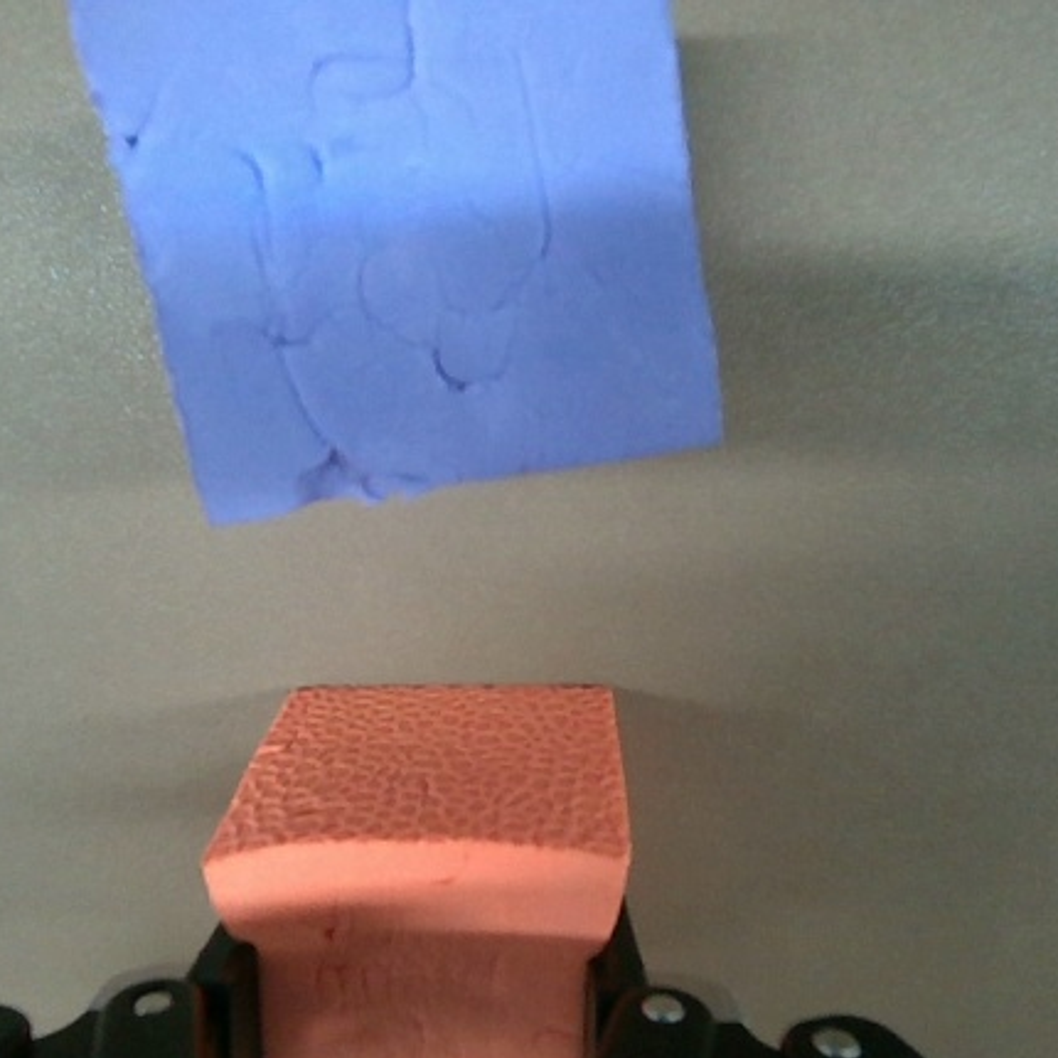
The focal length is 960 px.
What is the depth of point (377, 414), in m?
0.108
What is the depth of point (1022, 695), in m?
0.176
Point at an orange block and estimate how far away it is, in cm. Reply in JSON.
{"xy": [421, 850], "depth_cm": 13.0}
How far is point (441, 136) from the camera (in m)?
0.100
